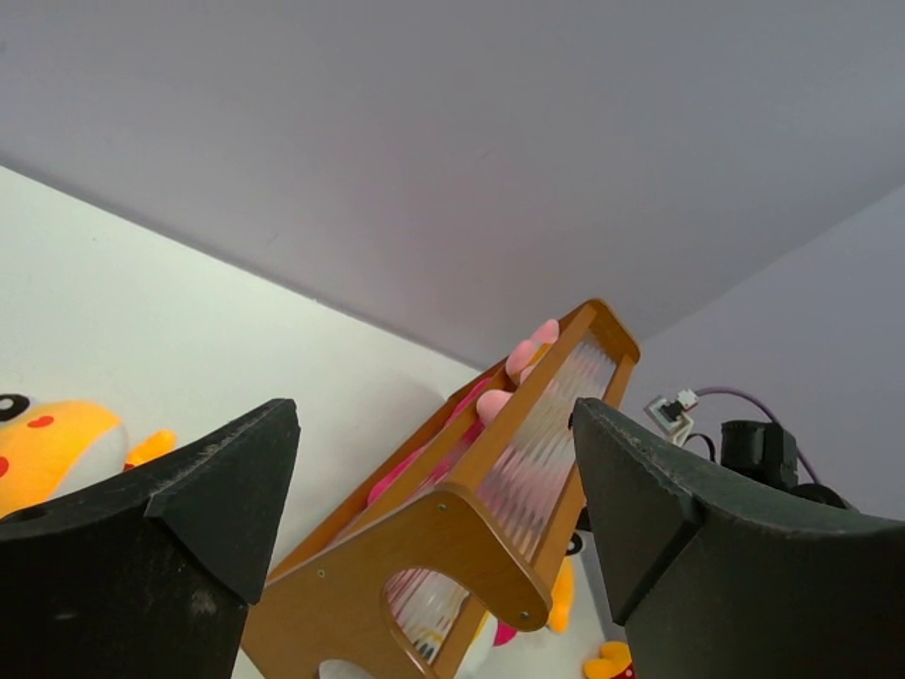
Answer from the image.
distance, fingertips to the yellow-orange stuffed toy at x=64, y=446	377 millimeters.
